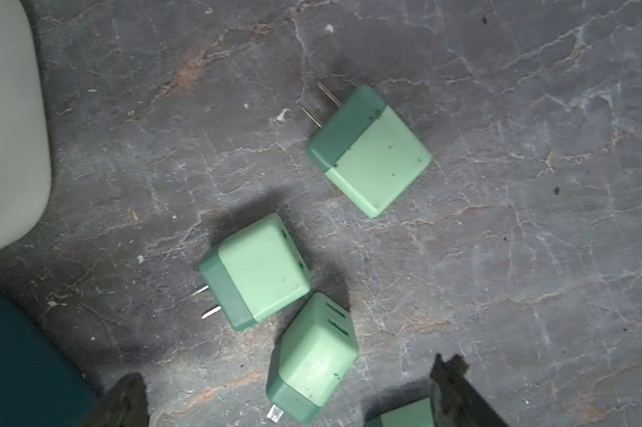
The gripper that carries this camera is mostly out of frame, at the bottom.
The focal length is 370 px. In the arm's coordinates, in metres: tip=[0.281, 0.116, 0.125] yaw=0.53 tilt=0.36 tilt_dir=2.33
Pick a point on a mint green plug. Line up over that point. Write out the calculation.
Mint green plug: at (316, 353)
Spot straight below the gripper: (302, 282)
Gap right in the image ≈ 0.007 m
Gap up in the image ≈ -0.027 m
Image right, in the arm's axes = (cos(yaw), sin(yaw)) = (cos(0.53), sin(0.53)) = (0.863, 0.506)
Image up, in the arm's axes = (-sin(yaw), cos(yaw)) = (-0.506, 0.863)
Move = gap right × image right + gap up × image up = 0.007 × (0.863, 0.506) + (-0.027) × (-0.506, 0.863) = (0.020, -0.020) m
Goal = tip + move = (0.281, 0.116) + (0.020, -0.020) = (0.301, 0.096) m
Length of the move = √(0.020² + (-0.020)²) = 0.028 m
Lined up to begin with (within 0.02 m)? 0.028 ≥ 0.02, so no
